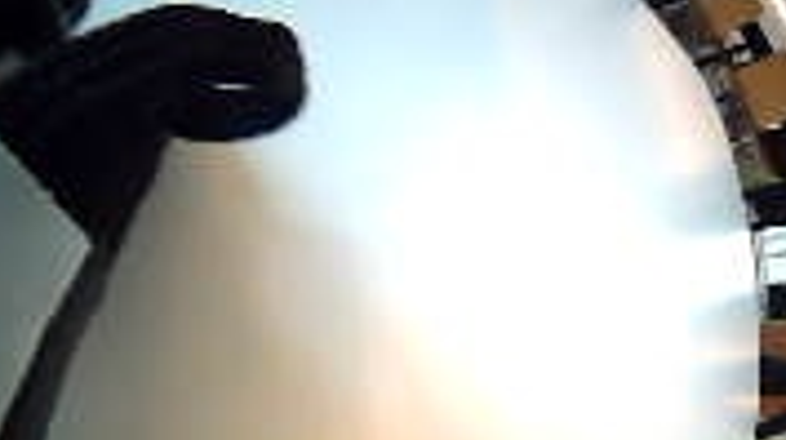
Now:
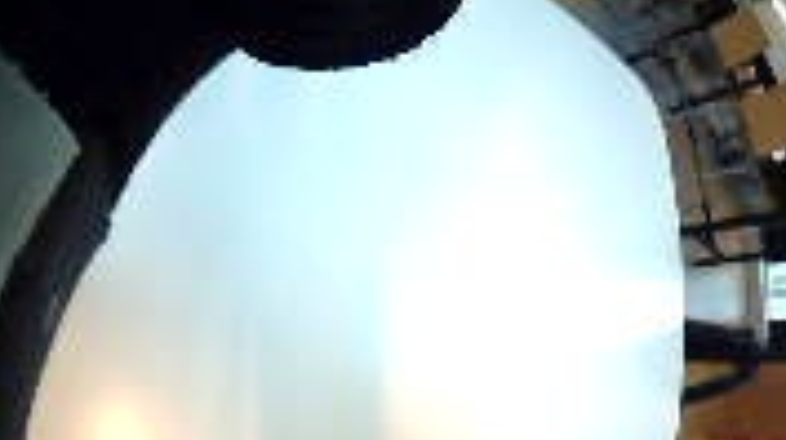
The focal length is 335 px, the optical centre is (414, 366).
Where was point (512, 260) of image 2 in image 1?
[715, 393]
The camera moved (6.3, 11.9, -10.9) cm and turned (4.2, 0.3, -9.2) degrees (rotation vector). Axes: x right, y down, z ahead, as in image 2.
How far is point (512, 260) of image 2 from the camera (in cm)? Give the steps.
Match in image 1: (715, 393)
Lens distortion: too large to triangulate
Depth by eye ≈ 22.7 cm
